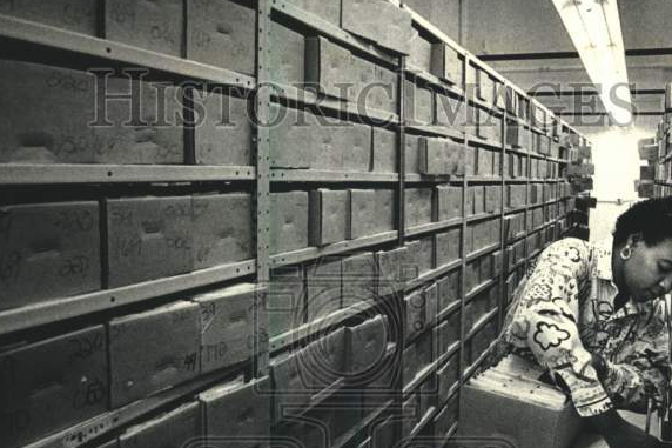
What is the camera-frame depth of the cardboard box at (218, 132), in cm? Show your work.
Edge pixels: (217, 92), (217, 165)
True span across the line of sight: about 19.9 cm
Apparent span = 165 - 92 = 73 px
Focal length: about 640 px
Distance = focal length * true span / apparent span = 640 * 19.9 / 73 = 174.5 cm
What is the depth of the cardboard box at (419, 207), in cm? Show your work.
Edge pixels: (419, 187), (419, 225)
True span across the line of sight: about 19.6 cm
Apparent span = 225 - 187 = 38 px
Distance = focal length * true span / apparent span = 640 * 19.6 / 38 = 330.1 cm
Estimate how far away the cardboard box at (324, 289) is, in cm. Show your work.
Edge pixels: (324, 261), (324, 316)
True span across the line of sight: about 20.2 cm
Apparent span = 316 - 261 = 55 px
Distance = focal length * true span / apparent span = 640 * 20.2 / 55 = 235.1 cm
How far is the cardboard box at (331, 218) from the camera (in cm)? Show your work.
Edge pixels: (326, 188), (326, 245)
True span across the line of sight: about 20.7 cm
Apparent span = 245 - 188 = 57 px
Distance = focal length * true span / apparent span = 640 * 20.7 / 57 = 232.4 cm
